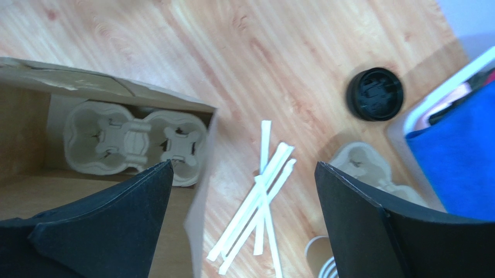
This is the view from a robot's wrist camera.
Question: I'd like the distance from the camera to the white basket @ (401, 126). Round it.
Answer: 38 cm.

Question: Camera distance of the black lid @ (375, 93)? Round it.
Answer: 43 cm.

Question: Would a 18 cm slot accommodate the black lid @ (375, 93) widthwise? (yes/no)
Answer: Yes.

